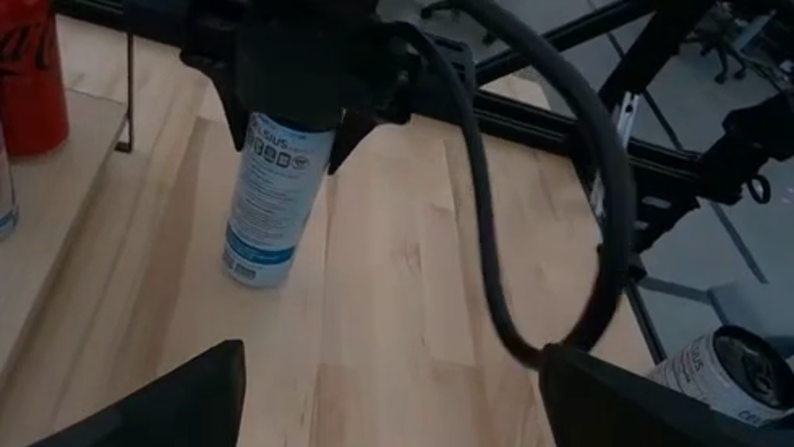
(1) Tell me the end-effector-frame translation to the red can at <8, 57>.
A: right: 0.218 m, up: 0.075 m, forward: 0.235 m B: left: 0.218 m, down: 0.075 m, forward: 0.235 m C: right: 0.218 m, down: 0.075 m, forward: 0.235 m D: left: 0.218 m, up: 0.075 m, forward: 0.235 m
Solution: D: left: 0.218 m, up: 0.075 m, forward: 0.235 m
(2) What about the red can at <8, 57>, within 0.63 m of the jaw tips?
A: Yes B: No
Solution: A: Yes
